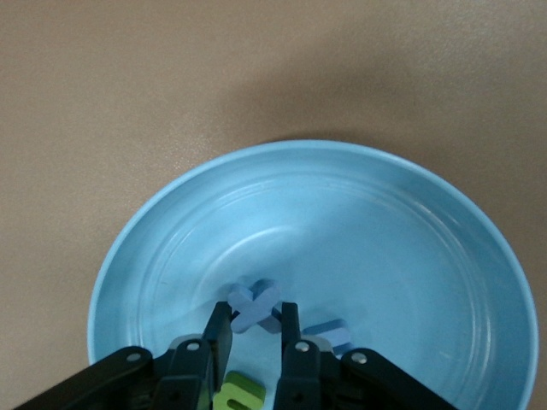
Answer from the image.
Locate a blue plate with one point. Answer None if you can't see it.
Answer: [359, 205]
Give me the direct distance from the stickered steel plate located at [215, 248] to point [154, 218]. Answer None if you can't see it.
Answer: None
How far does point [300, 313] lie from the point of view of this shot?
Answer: 0.168 metres.
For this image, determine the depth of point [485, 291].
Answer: 0.147 metres.
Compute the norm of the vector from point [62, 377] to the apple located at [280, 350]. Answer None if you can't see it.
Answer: None
